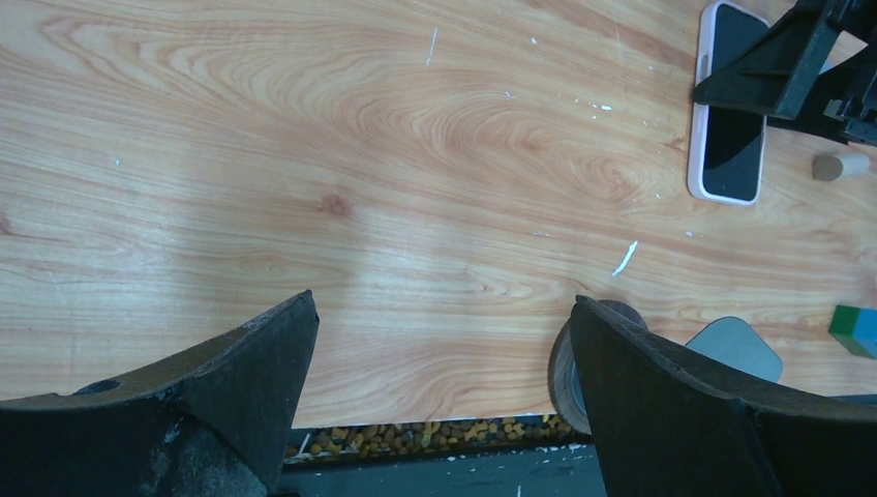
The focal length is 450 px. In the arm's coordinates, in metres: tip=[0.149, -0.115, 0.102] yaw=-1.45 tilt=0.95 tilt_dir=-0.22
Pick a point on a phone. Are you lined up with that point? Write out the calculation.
Phone: at (726, 150)
Spot straight below the gripper: (364, 281)
Offset right in the picture: about 0.286 m
Offset up in the picture: about 0.096 m
Picture right, in the arm's axes = (cos(yaw), sin(yaw)) = (cos(-1.45), sin(-1.45)) = (0.121, -0.993)
Picture up, in the arm's axes = (-sin(yaw), cos(yaw)) = (0.993, 0.121)
Move = offset right * picture right + offset up * picture up = 0.286 * (0.121, -0.993) + 0.096 * (0.993, 0.121) = (0.130, -0.272) m
New position = tip + move = (0.149, -0.115) + (0.130, -0.272) = (0.279, -0.387) m
Distance to move = sqrt(0.130^2 + (-0.272)^2) = 0.301 m
Lined up (within 0.02 m)? 0.301 >= 0.02, so no
